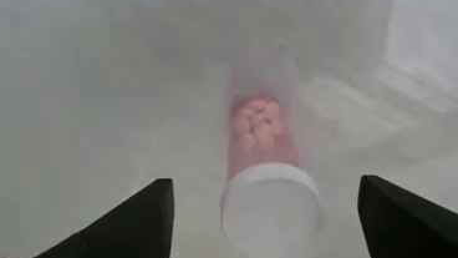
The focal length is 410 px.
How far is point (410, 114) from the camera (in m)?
0.160
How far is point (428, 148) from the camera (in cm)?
16.7
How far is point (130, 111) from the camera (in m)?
0.164
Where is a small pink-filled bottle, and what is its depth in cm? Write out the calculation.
Position in the image: (270, 196)
Edge pixels: (229, 175), (311, 179)
Size in pixels = sqrt((311 - 229)^2 + (179 - 175)^2) = 82 px
Physical size ≈ 2.1 cm
Depth = focal length * physical size / size in pixels = 410 * 2.1 / 82 = 10.5 cm
